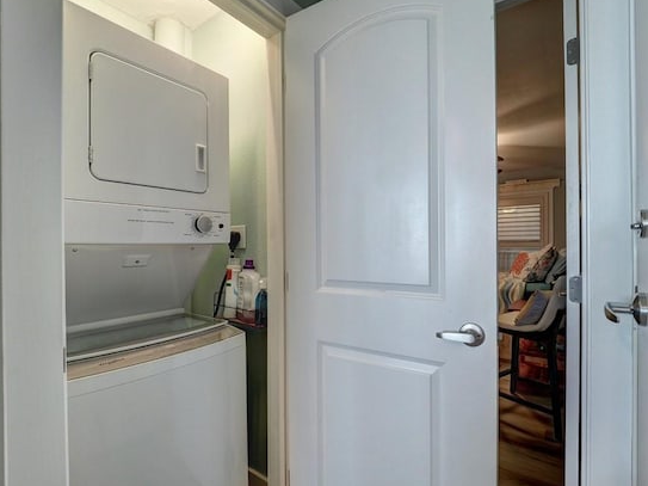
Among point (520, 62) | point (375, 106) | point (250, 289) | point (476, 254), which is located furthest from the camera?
point (520, 62)

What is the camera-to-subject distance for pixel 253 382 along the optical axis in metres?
1.64

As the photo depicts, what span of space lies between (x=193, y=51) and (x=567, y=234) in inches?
84.2

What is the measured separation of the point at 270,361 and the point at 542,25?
2.32m

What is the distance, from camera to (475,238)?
3.11ft

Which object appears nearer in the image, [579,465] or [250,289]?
[579,465]

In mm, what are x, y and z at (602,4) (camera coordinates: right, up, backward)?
(756, 648, -912)

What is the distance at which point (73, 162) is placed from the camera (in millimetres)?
1028

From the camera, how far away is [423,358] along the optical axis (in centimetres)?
103

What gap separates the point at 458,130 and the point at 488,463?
3.13ft

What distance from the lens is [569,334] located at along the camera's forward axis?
100cm

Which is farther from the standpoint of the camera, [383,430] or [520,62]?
[520,62]

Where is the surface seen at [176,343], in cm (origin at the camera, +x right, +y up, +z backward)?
(-54, -37, -122)

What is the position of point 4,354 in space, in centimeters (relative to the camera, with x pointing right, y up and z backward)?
(-57, -20, -59)

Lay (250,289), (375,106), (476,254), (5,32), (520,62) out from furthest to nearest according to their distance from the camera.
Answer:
1. (520,62)
2. (250,289)
3. (375,106)
4. (476,254)
5. (5,32)

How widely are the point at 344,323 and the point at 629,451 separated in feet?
2.80

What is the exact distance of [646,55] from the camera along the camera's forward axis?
0.73 metres

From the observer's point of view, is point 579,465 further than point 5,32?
Yes

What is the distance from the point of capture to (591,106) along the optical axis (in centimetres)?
92

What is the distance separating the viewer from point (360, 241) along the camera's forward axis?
1.15 metres

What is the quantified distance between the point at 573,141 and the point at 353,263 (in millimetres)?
765

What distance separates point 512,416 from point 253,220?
2.25 metres

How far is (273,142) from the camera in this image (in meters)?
1.39
